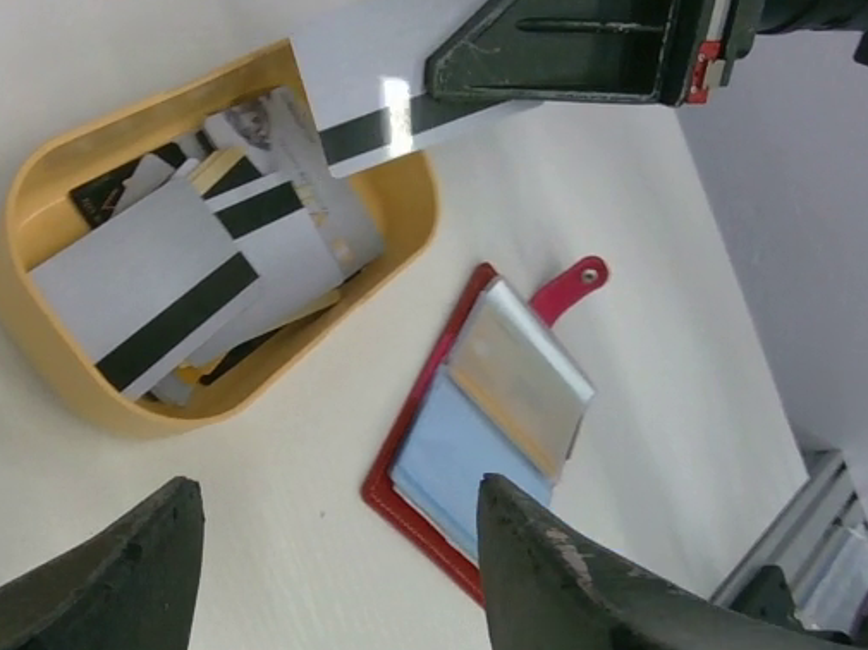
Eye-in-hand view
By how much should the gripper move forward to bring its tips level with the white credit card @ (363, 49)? 6.8 inches.
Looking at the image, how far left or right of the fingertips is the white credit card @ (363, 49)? 0.3 inches to the right.
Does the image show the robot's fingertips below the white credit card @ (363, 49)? Yes.
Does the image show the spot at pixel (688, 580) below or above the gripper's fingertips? Below.
